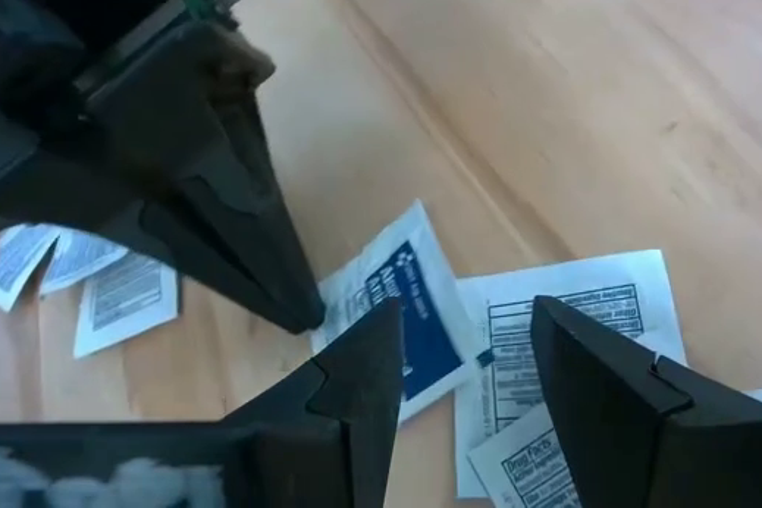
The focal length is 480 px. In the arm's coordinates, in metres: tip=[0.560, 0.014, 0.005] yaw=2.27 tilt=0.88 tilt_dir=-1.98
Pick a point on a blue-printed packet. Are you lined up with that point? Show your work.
Blue-printed packet: pixel (398, 267)
Where the gripper would land if it went straight down: (492, 331)
Error right in the image ≈ -0.026 m
Error up in the image ≈ 0.020 m
Image right, in the arm's axes = (cos(yaw), sin(yaw)) = (cos(2.27), sin(2.27)) = (-0.644, 0.765)
Image up, in the arm's axes = (-sin(yaw), cos(yaw)) = (-0.765, -0.644)
Move = error right × image right + error up × image up = -0.026 × (-0.644, 0.765) + 0.020 × (-0.765, -0.644) = (0.001, -0.033) m
New position = tip + move = (0.560, 0.014) + (0.001, -0.033) = (0.561, -0.019) m
Length of the move = √(0.001² + (-0.033)²) = 0.033 m
Lined up (within 0.02 m)? 0.033 ≥ 0.02, so no
